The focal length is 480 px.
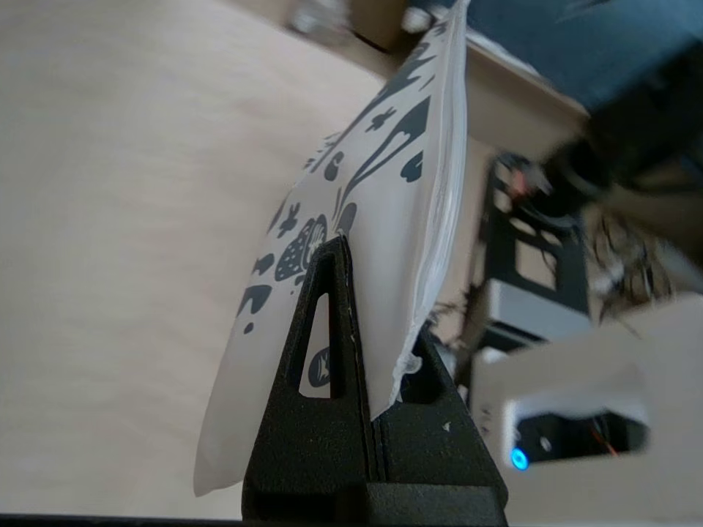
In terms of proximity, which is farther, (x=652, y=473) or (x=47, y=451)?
(x=652, y=473)

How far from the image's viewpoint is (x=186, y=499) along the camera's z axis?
204mm

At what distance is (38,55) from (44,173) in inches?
3.28

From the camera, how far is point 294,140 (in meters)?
0.323

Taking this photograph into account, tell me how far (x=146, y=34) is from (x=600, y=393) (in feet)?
1.410

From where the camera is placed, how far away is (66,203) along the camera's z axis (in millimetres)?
236

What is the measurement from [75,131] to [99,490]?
0.190 m

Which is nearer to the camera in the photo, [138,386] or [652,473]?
[138,386]

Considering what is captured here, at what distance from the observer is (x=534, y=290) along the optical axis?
1.932 ft

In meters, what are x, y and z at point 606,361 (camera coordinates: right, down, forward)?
(0.190, 0.073, 0.374)

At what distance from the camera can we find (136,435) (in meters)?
0.206

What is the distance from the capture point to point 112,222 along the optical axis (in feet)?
0.796

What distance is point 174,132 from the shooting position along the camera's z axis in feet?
0.931

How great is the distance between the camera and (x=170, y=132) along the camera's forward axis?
0.927 feet

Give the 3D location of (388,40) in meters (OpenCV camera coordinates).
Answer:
(0.116, -0.723, 1.570)

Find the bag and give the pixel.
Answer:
[383,219]

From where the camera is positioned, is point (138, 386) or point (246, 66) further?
point (246, 66)

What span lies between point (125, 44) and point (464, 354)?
1.474ft
